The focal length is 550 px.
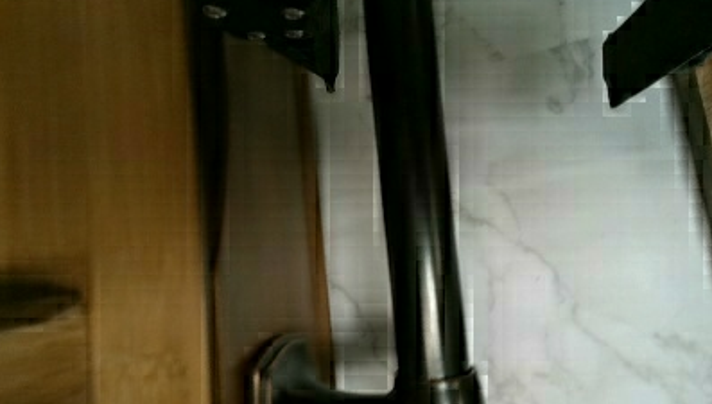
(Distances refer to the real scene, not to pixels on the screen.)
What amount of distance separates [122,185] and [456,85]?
15.9cm

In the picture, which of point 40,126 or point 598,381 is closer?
point 40,126

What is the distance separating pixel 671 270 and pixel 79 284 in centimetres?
21.5

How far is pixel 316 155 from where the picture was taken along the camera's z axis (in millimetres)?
254

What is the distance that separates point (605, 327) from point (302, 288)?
0.412 feet

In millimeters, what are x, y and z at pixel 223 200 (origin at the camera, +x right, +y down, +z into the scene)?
(-34, 0, 140)

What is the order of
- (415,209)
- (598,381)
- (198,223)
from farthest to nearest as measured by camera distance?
1. (598,381)
2. (415,209)
3. (198,223)

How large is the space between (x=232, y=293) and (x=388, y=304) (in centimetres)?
11.6

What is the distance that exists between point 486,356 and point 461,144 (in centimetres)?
9.2

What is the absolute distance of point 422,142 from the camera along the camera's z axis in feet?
0.533

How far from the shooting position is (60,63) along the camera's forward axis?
133 millimetres

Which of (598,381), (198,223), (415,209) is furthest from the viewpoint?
(598,381)

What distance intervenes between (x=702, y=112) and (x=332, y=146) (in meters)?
0.150

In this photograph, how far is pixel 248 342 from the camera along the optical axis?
0.495 ft

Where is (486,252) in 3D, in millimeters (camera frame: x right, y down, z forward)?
(56, 22, 239)

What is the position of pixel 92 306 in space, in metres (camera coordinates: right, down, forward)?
(-0.061, 0.024, 0.128)

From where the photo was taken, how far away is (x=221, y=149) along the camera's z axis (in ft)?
0.468

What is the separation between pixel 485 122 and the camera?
0.790 ft

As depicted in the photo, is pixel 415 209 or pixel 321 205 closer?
pixel 415 209

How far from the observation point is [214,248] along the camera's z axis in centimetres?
13.2

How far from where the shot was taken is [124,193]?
5.06 inches

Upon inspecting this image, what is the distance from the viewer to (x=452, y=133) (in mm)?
243
